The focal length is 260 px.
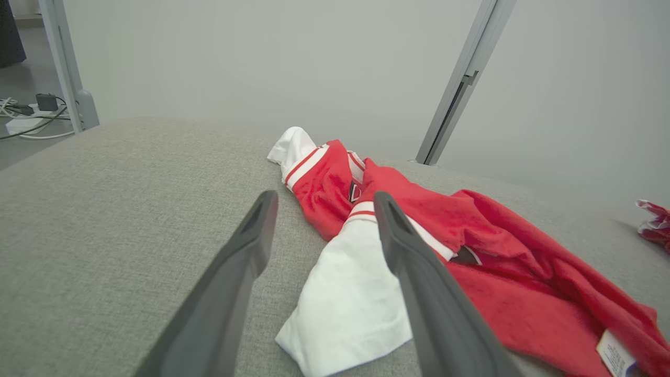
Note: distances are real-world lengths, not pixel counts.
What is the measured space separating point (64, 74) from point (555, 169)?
4.761ft

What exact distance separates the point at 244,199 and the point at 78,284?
0.440 feet

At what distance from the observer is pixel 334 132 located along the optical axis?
720mm

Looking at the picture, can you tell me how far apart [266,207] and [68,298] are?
168mm

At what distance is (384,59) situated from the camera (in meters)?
0.615

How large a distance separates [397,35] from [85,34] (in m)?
0.790

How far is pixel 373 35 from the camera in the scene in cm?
58.8

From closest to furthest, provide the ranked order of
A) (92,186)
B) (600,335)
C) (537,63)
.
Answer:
(600,335), (92,186), (537,63)

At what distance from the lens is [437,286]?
0.214 feet

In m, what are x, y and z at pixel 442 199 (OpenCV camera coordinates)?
(0.089, 0.015, 0.210)

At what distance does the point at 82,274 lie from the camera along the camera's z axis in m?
0.165

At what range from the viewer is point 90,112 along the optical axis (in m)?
0.766

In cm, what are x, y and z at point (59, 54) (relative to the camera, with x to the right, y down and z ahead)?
(-78.8, -36.2, 68.4)

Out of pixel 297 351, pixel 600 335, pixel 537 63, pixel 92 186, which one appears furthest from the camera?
pixel 537 63

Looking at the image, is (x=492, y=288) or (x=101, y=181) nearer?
(x=492, y=288)

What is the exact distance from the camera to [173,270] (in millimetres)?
180

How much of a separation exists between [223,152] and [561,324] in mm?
380

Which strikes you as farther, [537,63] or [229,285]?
[537,63]

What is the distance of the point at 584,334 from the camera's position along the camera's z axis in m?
0.179

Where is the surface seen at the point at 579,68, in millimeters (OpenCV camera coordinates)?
(590, -270, 587)

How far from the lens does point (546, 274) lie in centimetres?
21.2

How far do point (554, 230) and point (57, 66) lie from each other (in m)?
1.173

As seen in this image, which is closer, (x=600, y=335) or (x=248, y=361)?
(x=248, y=361)
